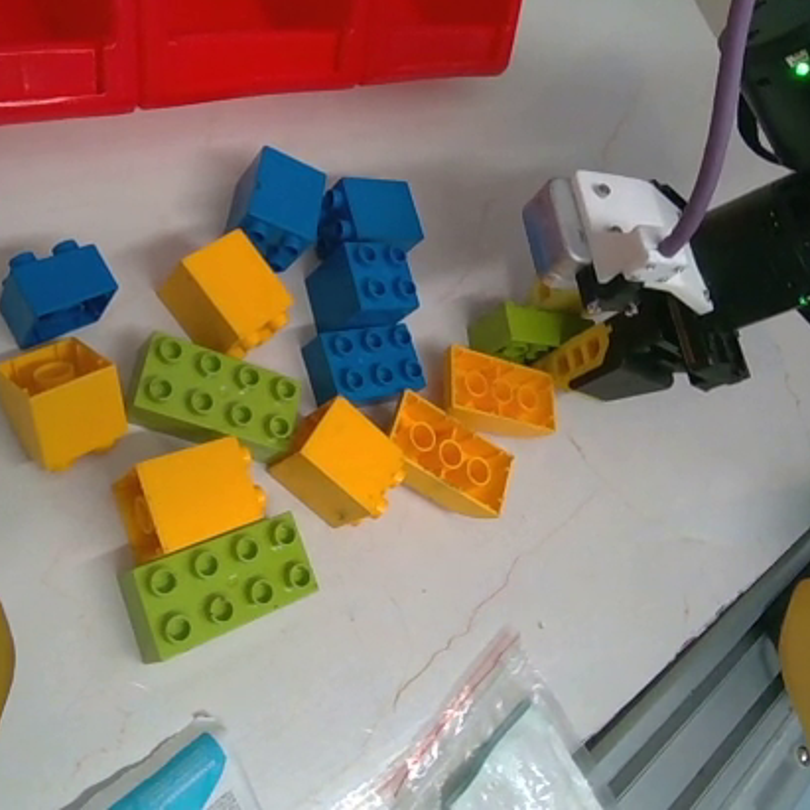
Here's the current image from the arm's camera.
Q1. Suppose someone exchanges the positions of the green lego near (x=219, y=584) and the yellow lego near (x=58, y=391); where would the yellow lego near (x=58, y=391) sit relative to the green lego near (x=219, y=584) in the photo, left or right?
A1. Right.

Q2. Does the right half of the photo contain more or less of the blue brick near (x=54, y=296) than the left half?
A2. Less.

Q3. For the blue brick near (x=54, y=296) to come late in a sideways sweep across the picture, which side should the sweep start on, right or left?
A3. Right.

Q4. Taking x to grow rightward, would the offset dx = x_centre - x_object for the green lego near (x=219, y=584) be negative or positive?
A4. Positive.

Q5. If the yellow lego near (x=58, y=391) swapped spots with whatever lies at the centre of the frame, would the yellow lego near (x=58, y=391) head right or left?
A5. Right.

